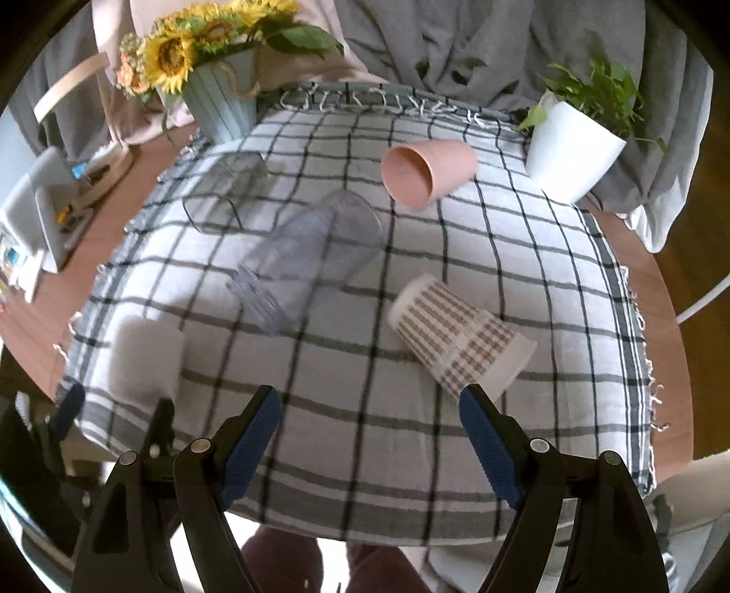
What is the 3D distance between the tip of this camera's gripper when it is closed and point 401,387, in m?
0.084

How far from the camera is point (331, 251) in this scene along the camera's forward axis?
19.4cm

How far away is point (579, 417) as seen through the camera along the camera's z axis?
0.196m

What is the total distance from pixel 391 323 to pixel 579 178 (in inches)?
14.26

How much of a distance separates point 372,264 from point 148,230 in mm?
297

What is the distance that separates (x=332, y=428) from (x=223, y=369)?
0.101 meters

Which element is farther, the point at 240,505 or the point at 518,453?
the point at 240,505

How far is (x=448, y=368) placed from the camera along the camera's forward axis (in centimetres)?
16.9

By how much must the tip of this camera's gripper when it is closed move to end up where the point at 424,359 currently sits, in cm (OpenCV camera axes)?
(3.6, -0.6, 5.7)

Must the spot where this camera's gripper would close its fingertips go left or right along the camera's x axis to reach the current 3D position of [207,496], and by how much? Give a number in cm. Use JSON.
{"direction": "left", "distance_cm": 4.2}

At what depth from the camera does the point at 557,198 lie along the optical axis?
1.104ft

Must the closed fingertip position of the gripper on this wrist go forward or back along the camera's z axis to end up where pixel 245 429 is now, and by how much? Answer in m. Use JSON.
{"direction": "back", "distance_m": 0.050}

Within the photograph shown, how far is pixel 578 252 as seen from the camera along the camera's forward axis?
288mm

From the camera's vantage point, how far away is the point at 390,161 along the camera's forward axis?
274 mm

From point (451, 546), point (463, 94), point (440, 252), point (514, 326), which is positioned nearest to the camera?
point (451, 546)

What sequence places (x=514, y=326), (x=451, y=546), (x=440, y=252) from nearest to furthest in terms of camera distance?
(x=451, y=546)
(x=514, y=326)
(x=440, y=252)

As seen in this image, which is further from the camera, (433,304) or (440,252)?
(440,252)

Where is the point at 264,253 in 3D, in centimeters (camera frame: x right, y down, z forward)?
(-7.2, -4.1, 18.1)

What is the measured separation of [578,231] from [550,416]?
27.4 centimetres

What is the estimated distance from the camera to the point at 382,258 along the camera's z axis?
261 millimetres

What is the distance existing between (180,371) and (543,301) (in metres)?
0.353

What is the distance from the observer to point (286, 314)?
0.189 meters

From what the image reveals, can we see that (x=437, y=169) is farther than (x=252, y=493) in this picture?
Yes

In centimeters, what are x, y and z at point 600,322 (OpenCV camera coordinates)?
(26.6, 1.0, 24.3)

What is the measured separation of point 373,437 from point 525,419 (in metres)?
0.128

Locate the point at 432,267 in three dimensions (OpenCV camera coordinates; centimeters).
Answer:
(6.0, -4.4, 26.0)

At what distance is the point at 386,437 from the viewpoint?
0.190m
